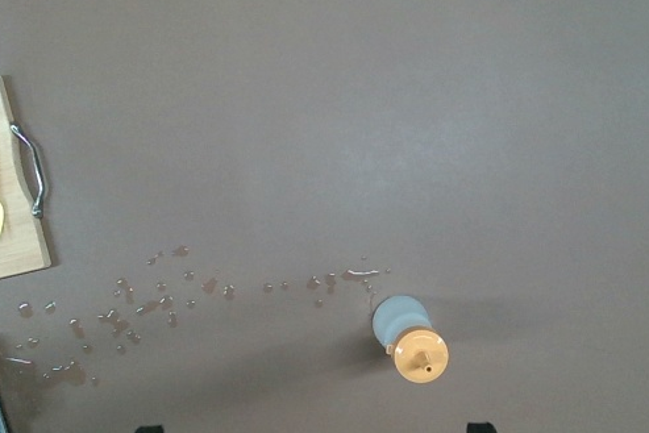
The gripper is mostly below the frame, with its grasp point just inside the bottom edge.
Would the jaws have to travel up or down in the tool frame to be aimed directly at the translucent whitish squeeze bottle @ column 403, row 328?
Down.
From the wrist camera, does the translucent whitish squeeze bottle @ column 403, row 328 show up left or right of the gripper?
Right.
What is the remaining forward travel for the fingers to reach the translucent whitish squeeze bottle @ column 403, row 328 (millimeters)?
Roughly 355mm.
